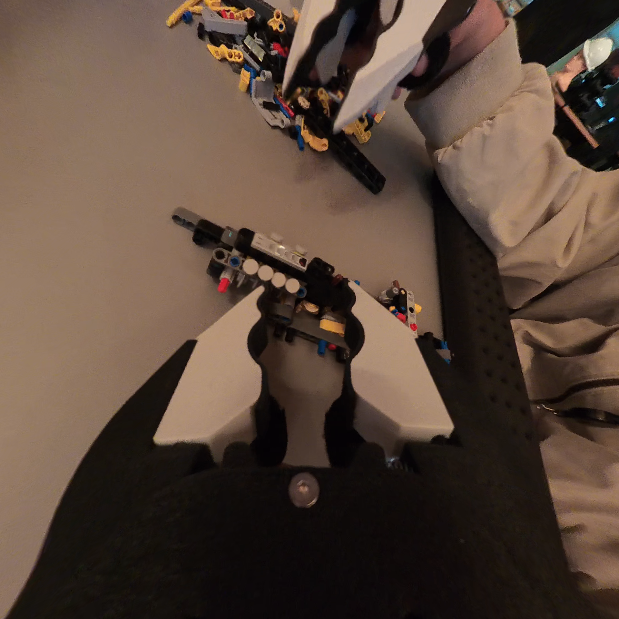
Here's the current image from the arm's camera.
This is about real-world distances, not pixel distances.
As the crow flies, the point at (596, 432) to the point at (294, 261) is thirteen inches.
From the look of it, the point at (228, 147) is eight inches from the camera.
The camera is separated from the point at (538, 40) by thirty-three inches.
In camera coordinates, the point at (596, 432) has a depth of nine inches.
From the viewpoint of this photo, the point at (294, 261) is six inches away.
In this image, the depth of the point at (20, 448) is roughly four inches.
In camera coordinates, the point at (351, 312) has a depth of four inches.
